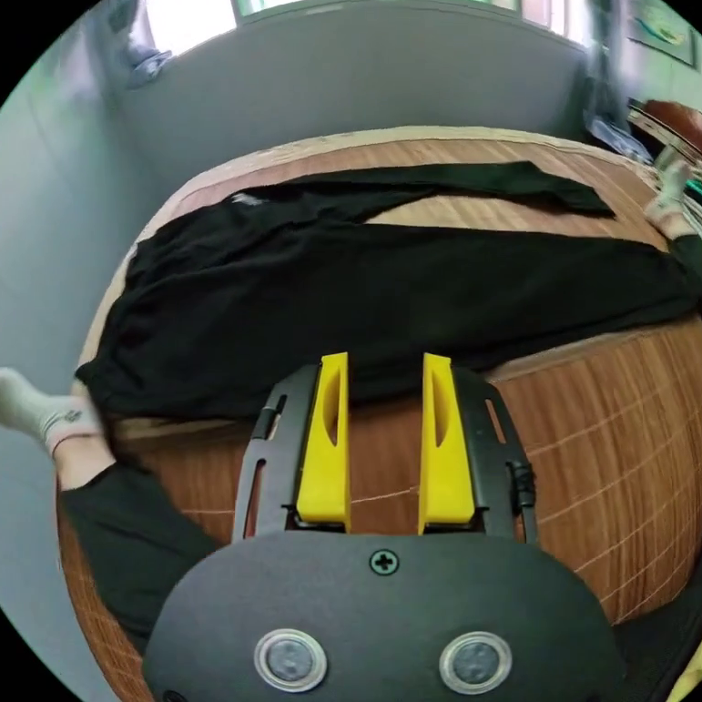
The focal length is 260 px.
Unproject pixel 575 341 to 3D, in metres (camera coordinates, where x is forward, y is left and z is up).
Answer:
(0.219, -0.254, 0.013)

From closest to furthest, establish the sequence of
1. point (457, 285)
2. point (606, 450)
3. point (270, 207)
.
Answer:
point (606, 450) → point (457, 285) → point (270, 207)

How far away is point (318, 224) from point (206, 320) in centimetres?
20.9

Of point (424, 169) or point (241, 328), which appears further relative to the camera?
point (424, 169)

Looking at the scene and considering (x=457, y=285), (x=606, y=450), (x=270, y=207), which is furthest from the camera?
(x=270, y=207)

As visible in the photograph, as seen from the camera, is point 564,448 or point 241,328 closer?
point 564,448

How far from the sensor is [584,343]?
0.707 feet

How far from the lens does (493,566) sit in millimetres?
37

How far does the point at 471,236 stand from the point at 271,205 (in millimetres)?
340

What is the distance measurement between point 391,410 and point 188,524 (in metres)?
0.248

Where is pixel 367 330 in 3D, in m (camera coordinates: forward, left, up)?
(0.272, -0.017, 0.021)

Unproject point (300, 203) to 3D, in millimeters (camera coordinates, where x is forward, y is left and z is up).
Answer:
(436, 102, 275)

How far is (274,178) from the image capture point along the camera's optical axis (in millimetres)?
538

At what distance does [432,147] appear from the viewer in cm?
53.0

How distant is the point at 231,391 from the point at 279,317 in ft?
0.332

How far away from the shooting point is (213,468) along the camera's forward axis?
0.767ft

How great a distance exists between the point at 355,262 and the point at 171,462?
13.10 inches

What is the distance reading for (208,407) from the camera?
0.856 ft

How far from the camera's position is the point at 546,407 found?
196mm

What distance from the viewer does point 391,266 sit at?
306mm

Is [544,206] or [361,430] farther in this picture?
[544,206]

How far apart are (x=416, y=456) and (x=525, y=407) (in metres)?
0.116

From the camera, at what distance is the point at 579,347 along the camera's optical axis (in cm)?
21.5
